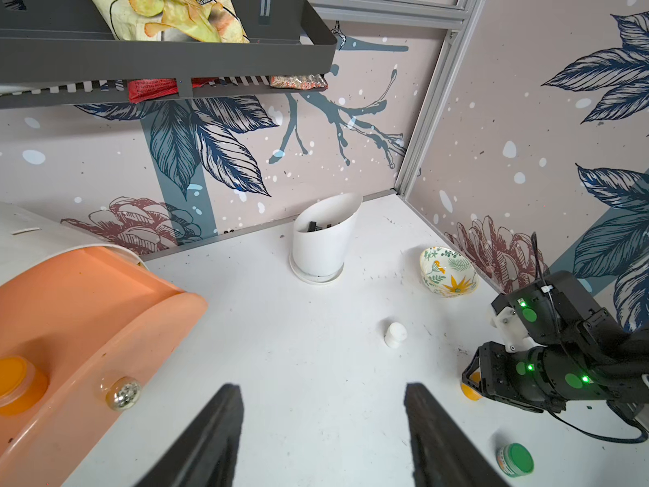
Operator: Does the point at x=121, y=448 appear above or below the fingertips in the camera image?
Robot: below
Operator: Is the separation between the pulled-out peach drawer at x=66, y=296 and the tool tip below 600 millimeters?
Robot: yes
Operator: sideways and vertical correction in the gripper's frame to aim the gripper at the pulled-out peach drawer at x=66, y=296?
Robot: left by 272 millimeters, down by 92 millimeters
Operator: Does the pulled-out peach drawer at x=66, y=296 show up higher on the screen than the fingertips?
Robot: yes
